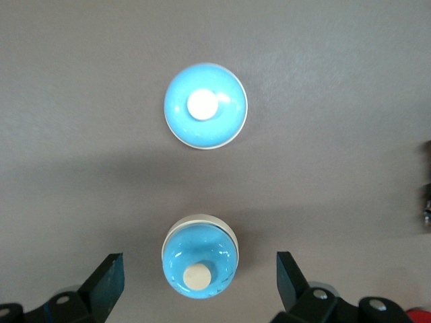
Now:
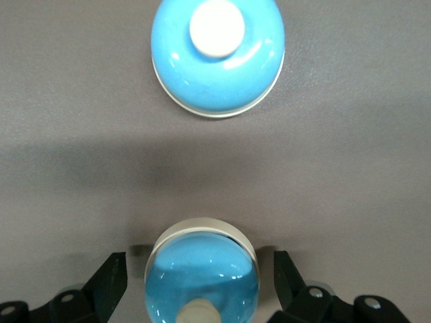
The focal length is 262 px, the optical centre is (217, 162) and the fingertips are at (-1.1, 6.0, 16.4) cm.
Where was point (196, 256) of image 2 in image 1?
[196, 238]
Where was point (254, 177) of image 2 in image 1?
[234, 186]
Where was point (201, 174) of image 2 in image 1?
[197, 185]
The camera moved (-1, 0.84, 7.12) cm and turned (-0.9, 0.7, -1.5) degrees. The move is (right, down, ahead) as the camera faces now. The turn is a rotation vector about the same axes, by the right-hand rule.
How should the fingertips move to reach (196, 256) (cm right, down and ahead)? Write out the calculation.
In image 1: (196, 238)
Lens distortion: small
Without the rotation = (196, 238) rotated by (0.9, -0.7, 1.5) degrees = (191, 233)
Parallax in y = 233 - 256 = -23 px
Pixels from centre = 233 - 162 = 71 px
Depth = (focal length * move down - pixels from centre * move ahead) / parallax = (262 * 0.84 - 71 * 7.12) / (-23) = (220.08 - 505.52) / (-23) = -285.44 / (-23) = 12.4 cm
Right of the camera = (x - centre x) * depth / focal length = (196 - 217) * 12.4 / 262 = -1.0 cm
Down from the camera = (y - centre y) * depth / focal length = (256 - 162) * 12.4 / 262 = 4.4 cm
Offset = (right, down, depth) - fingertips = (-1.0, 4.4, 12.4) - (-1.1, 6.0, 16.4) = (0.1, -1.6, -4.0) cm
Would the fingertips close on that exact spot? no
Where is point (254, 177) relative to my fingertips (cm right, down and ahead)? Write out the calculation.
In image 1: (234, 186)
Lens distortion: small
Without the rotation = (234, 186) rotated by (0.9, -0.7, 1.5) degrees = (230, 182)
Parallax in x = 230 - 254 = -24 px
Pixels from centre = 230 - 217 = 13 px
Depth = (focal length * move right - pixels from centre * move ahead) / parallax = (262 * (-1) - 13 * 7.12) / (-24) = (-262 - 92.56) / (-24) = -354.56 / (-24) = 14.8 cm
Right of the camera = (x - centre x) * depth / focal length = (254 - 217) * 14.8 / 262 = 2.1 cm
Down from the camera = (y - centre y) * depth / focal length = (177 - 162) * 14.8 / 262 = 0.8 cm
Offset = (right, down, depth) - fingertips = (2.1, 0.8, 14.8) - (-1.1, 6.0, 16.4) = (3.2, -5.2, -1.6) cm
Would the fingertips close on that exact spot? no
